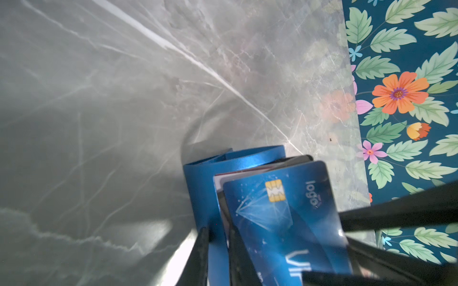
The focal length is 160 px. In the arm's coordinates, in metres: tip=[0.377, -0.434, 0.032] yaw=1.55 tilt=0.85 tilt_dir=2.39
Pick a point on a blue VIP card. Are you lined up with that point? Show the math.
Blue VIP card: pixel (280, 203)
Where the gripper would land if lowered vertically: (219, 236)
Offset right in the image ~ 0.012 m
Offset up in the image ~ 0.022 m
Image right, in the arm's axes = (cos(yaw), sin(yaw)) = (cos(1.55), sin(1.55)) = (0.021, 1.000)
Image up, in the arm's axes = (-sin(yaw), cos(yaw)) = (-1.000, 0.021)
Move = offset right * image right + offset up * image up = 0.012 * (0.021, 1.000) + 0.022 * (-1.000, 0.021) = (-0.022, 0.012) m
New position = tip + move = (0.377, -0.434) + (-0.022, 0.012) = (0.355, -0.422) m
Distance to move = sqrt((-0.022)**2 + 0.012**2) = 0.025 m
Lined up (within 0.02 m)? 0.025 >= 0.02, so no
